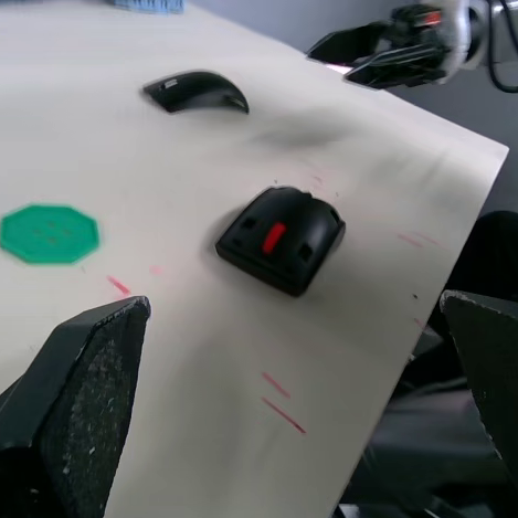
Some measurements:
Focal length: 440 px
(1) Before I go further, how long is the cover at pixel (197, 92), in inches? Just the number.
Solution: 3.9
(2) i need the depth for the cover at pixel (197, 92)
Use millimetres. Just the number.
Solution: 419
